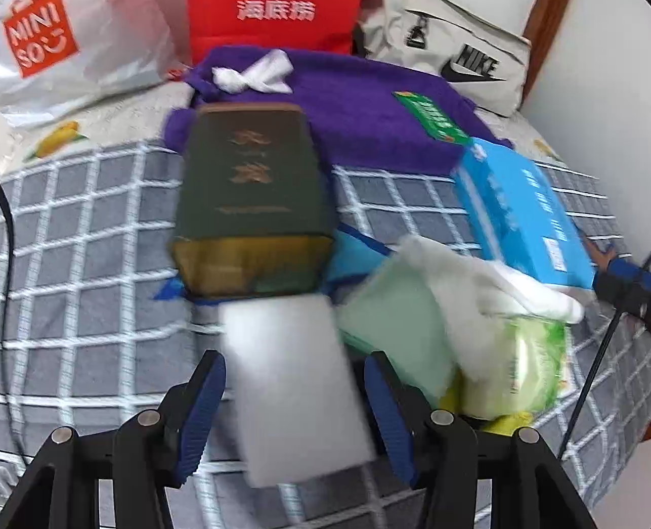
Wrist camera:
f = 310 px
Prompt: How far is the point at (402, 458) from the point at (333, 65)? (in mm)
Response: 429 mm

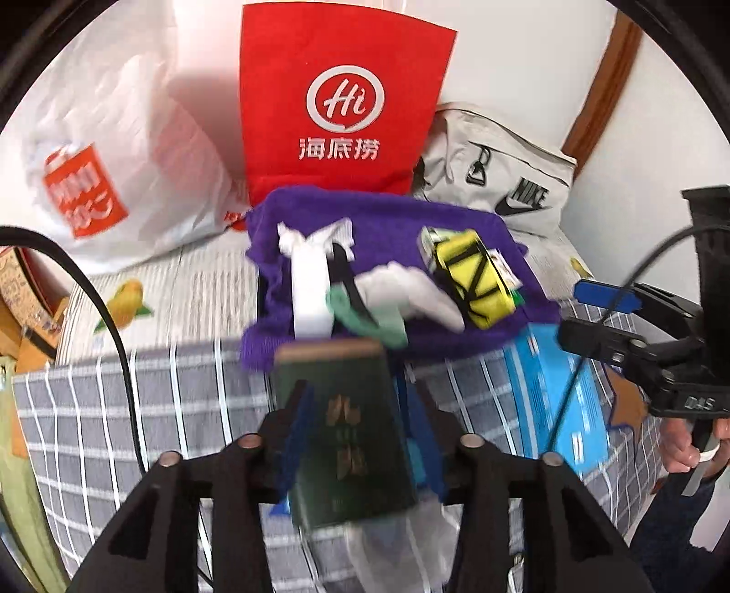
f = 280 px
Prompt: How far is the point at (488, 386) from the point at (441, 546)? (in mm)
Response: 164 mm

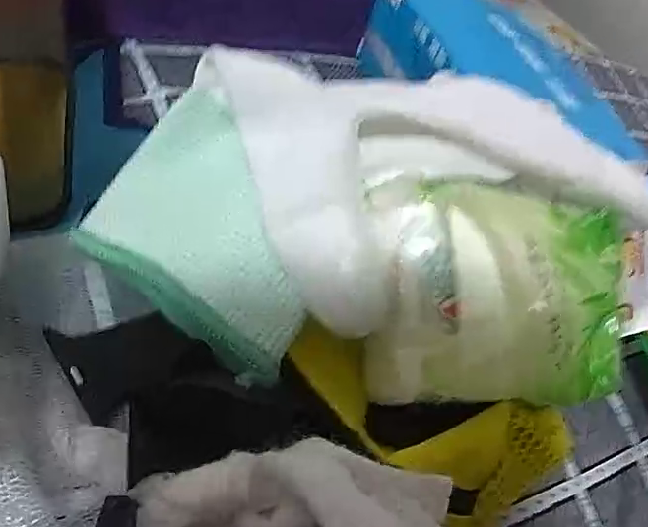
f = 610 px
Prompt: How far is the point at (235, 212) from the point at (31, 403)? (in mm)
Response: 69 mm

